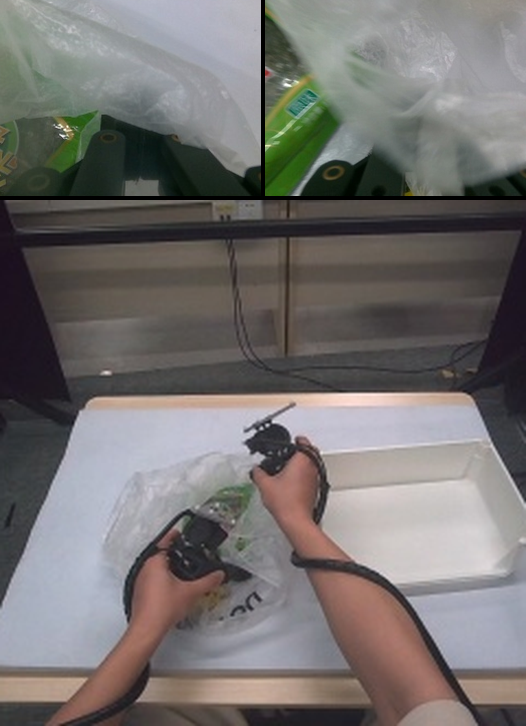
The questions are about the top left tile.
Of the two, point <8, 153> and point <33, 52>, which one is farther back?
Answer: point <33, 52>
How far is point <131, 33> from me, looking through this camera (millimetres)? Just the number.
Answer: 162
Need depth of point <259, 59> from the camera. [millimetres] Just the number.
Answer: 156
